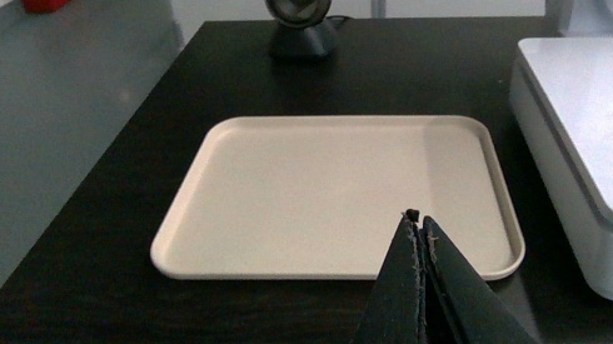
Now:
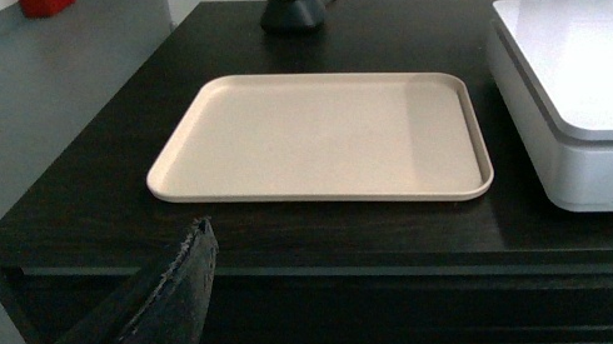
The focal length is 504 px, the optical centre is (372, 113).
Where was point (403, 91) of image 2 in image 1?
[422, 138]
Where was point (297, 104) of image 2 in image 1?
[309, 152]
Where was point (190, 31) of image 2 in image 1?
[195, 58]
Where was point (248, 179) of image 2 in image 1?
[259, 249]
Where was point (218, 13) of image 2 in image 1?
[223, 35]
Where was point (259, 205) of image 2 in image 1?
[272, 282]
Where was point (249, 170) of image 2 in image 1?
[260, 237]
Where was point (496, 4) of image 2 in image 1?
[521, 43]
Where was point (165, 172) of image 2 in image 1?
[170, 240]
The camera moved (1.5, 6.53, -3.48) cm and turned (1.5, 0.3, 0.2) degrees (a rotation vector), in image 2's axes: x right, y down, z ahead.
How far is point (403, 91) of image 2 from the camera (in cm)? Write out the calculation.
Match in image 1: (422, 138)
Lens distortion: small
With the camera's turn undone = (422, 138) rotated by (-1.5, -0.3, -0.2) degrees = (420, 151)
Disparity in y = 151 − 91 = 60 px
Pixels from centre = 151 − 113 = 38 px
Depth = (focal length × move down − pixels from centre × move ahead) / disparity = (504 × 6.53 − 38 × (-3.48)) / 60 = (3291.12 − (-132.24)) / 60 = 3423.36 / 60 = 57.1 cm
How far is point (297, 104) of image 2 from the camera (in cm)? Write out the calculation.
Match in image 1: (309, 152)
Lens distortion: small
With the camera's turn undone = (309, 152) rotated by (-1.5, -0.3, -0.2) degrees = (306, 166)
Disparity in y = 166 − 104 = 62 px
Pixels from centre = 166 − 113 = 53 px
Depth = (focal length × move down − pixels from centre × move ahead) / disparity = (504 × 6.53 − 53 × (-3.48)) / 62 = (3291.12 − (-184.44)) / 62 = 3475.56 / 62 = 56.1 cm
